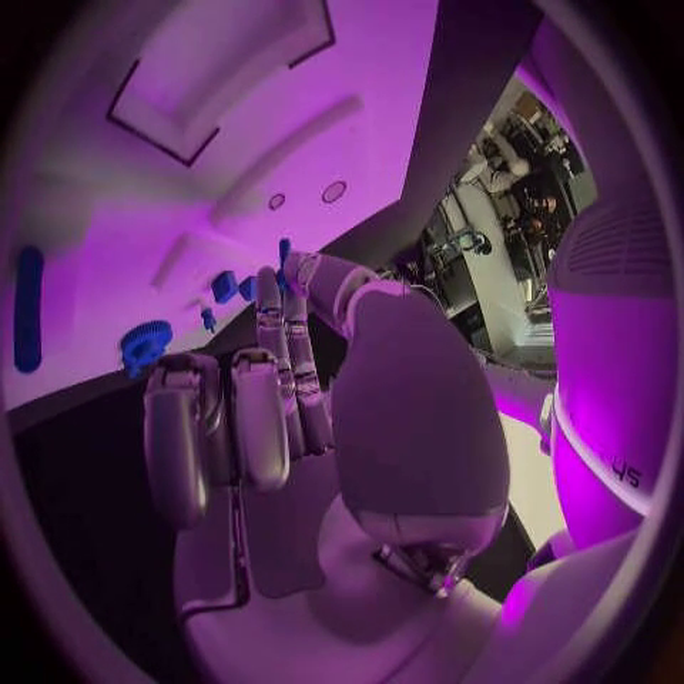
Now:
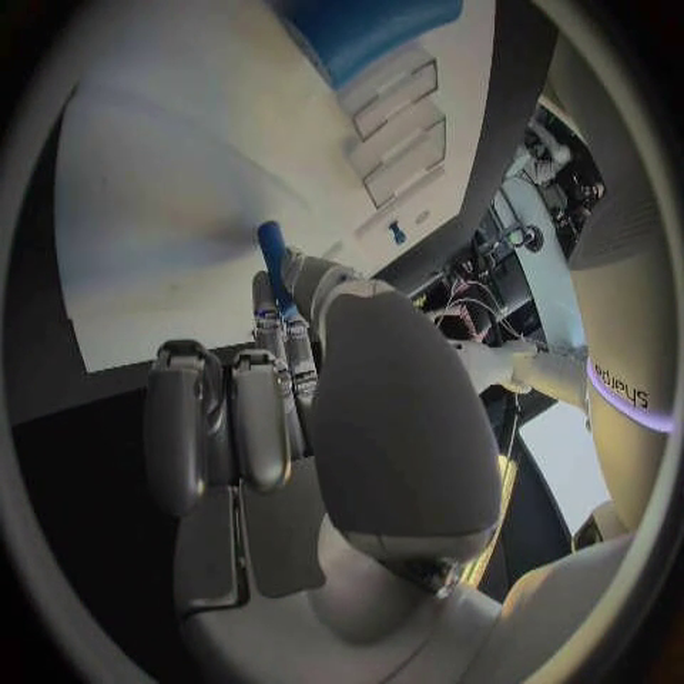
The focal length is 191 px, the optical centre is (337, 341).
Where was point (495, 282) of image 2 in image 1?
[441, 284]
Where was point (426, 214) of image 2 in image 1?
[343, 190]
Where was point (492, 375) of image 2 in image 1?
hidden
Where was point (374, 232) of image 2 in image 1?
[243, 217]
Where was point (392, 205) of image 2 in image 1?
[262, 167]
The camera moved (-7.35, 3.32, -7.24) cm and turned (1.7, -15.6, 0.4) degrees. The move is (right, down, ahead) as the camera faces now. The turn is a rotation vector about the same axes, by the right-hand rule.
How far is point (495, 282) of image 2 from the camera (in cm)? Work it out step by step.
In image 1: (441, 284)
Lens distortion: too large to triangulate
Depth ≈ 109.9 cm
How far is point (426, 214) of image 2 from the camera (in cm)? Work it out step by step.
In image 1: (343, 190)
Lens distortion: too large to triangulate
Depth ≈ 21.6 cm
